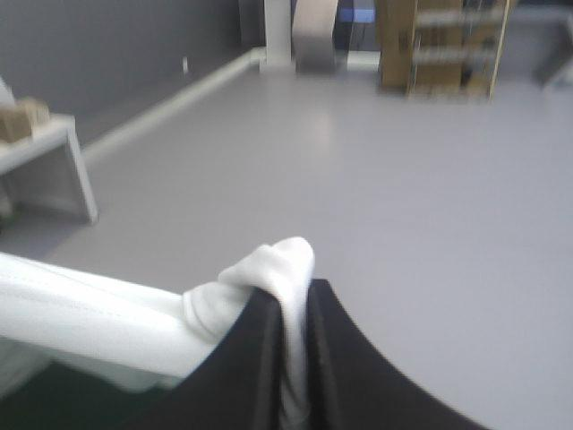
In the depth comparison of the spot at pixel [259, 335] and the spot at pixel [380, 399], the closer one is the spot at pixel [380, 399].
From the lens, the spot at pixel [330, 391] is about 6.9 cm away.
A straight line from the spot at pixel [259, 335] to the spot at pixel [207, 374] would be 1.6 cm long.
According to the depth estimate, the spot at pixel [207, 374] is 7.5 cm from the camera.
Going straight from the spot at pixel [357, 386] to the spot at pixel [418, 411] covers 1.1 cm.
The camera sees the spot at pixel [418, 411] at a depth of 6.3 cm.
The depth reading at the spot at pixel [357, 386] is 7.1 cm.
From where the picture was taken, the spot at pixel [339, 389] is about 7.0 cm away.
